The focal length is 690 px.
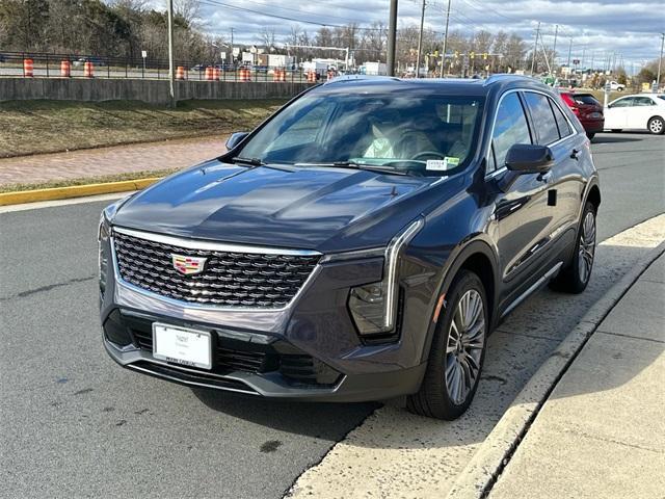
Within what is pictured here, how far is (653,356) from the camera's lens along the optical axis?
4516 millimetres

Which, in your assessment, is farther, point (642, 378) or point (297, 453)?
point (642, 378)

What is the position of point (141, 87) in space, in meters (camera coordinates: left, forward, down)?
(8.07, 29.39, -6.84)

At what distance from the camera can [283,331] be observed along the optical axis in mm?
2992

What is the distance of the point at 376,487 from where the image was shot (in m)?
3.07

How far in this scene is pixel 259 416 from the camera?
3717mm

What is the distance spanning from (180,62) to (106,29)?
25.7m

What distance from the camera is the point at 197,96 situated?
33.5 m

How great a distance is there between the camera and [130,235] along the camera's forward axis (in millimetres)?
3377

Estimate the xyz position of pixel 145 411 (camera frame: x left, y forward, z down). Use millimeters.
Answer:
(1001, 3727, 867)

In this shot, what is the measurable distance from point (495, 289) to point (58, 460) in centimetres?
246

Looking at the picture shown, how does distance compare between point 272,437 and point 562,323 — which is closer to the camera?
point 272,437

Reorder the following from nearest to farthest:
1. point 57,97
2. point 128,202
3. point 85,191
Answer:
point 128,202
point 85,191
point 57,97

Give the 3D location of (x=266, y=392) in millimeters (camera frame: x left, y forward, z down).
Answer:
(294, 3092, 636)

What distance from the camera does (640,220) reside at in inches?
393

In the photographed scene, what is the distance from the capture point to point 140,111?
2788 cm

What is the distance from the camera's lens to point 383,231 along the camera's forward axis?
10.2ft

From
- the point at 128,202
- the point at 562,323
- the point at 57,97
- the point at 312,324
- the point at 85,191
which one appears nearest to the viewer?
the point at 312,324

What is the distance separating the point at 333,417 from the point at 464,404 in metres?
0.72

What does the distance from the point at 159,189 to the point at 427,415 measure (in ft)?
6.16

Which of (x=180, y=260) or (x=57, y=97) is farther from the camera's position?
(x=57, y=97)

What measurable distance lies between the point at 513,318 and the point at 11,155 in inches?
643

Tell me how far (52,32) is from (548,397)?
6992 centimetres
